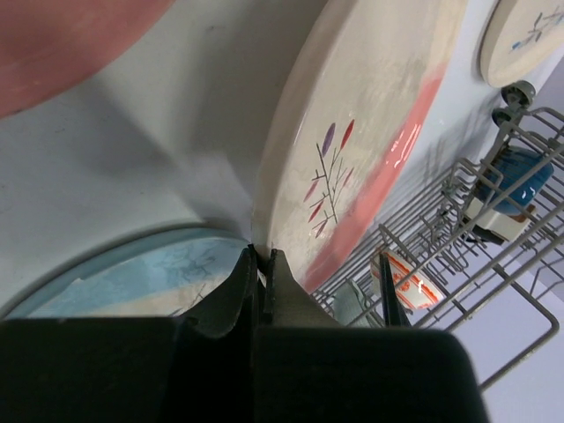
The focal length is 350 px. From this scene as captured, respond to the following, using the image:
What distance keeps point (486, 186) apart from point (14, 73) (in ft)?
1.605

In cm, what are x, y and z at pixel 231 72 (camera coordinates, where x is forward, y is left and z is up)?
(15.4, 2.2, 6.3)

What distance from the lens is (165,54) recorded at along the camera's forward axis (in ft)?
0.424

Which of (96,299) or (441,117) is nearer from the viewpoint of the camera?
(96,299)

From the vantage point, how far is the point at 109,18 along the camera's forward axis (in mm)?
103

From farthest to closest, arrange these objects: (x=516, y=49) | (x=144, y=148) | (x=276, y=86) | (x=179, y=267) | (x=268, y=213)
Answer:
(x=516, y=49)
(x=179, y=267)
(x=276, y=86)
(x=144, y=148)
(x=268, y=213)

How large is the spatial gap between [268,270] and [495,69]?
1.060 feet

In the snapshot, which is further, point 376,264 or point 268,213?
point 376,264

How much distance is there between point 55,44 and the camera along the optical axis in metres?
0.101

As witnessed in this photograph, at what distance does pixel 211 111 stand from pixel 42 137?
0.228 feet

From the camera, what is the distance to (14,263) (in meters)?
0.158

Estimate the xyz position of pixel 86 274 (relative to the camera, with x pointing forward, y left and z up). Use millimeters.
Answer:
(182, 103, -32)

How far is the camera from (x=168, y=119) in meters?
0.152

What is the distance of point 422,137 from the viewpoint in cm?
35.3

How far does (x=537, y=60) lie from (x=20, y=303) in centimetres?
49.5

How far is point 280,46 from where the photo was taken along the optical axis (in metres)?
0.159

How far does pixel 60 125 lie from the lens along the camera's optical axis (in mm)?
125
